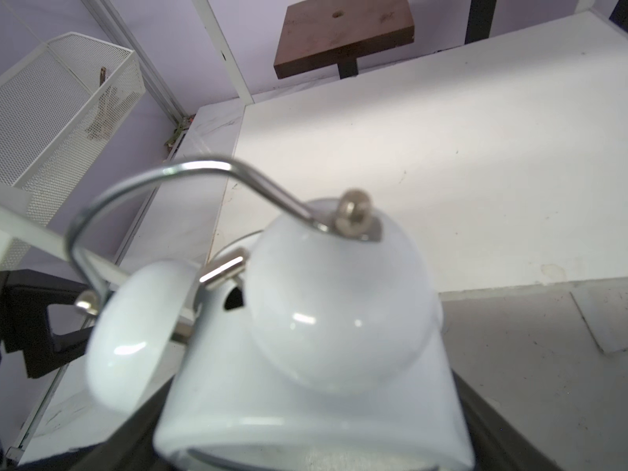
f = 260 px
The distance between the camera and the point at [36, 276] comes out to 16.0 cm.
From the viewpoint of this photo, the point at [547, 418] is 21.7 cm away.
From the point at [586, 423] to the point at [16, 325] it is 40.0 cm.
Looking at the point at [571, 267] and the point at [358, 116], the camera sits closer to the point at [571, 267].
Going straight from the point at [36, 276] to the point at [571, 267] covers 28.8 cm.
